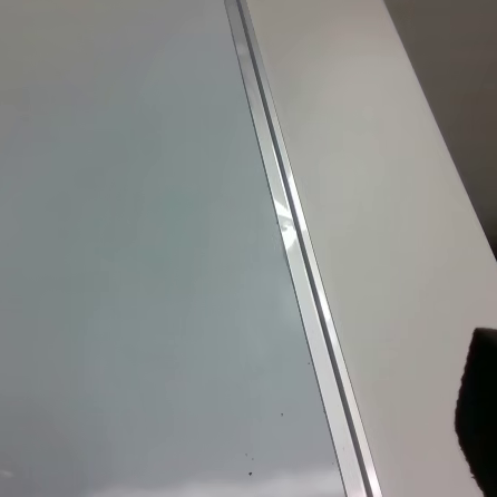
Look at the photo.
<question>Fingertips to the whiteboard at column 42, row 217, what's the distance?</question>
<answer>33.4 cm.</answer>
